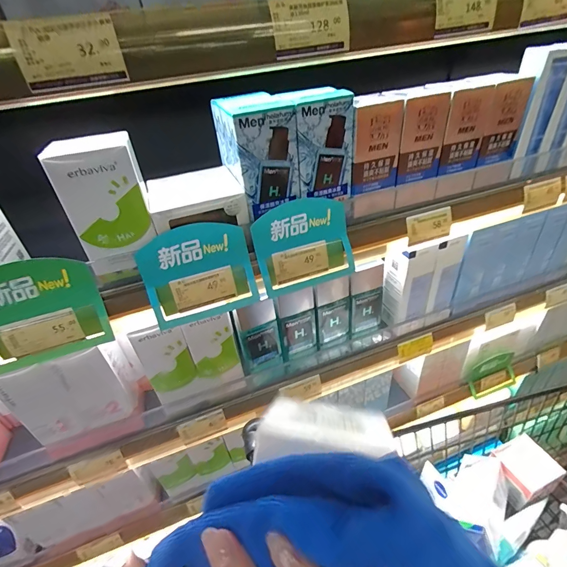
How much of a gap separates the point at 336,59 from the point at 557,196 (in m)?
0.39

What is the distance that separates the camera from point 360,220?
15.90 inches

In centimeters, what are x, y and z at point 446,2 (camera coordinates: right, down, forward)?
(14.1, -24.4, 29.1)

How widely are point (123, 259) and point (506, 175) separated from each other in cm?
47.6

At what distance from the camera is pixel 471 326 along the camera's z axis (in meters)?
0.58

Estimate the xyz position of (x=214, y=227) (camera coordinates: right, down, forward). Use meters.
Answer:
(-0.070, -0.057, 0.341)

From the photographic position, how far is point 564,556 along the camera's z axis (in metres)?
0.48

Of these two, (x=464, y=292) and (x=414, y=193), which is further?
(x=464, y=292)

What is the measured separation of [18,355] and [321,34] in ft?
1.30

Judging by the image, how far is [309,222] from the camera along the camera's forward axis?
1.217 ft

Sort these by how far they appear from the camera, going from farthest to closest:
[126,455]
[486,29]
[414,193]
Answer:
[126,455], [414,193], [486,29]

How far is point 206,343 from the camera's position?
41.8cm

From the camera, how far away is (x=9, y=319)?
0.31 m

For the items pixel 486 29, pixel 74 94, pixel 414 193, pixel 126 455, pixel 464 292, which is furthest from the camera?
pixel 464 292

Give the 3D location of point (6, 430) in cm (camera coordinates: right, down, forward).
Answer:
(-37.5, 20.0, 45.5)

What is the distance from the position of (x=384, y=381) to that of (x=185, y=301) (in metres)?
0.41

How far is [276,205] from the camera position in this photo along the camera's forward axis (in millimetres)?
362

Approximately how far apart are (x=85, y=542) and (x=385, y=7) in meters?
0.80

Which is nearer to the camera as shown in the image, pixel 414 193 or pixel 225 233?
pixel 225 233

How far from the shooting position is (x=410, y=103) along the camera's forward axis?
1.134ft

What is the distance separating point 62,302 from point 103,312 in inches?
1.44

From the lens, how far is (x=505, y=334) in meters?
0.68
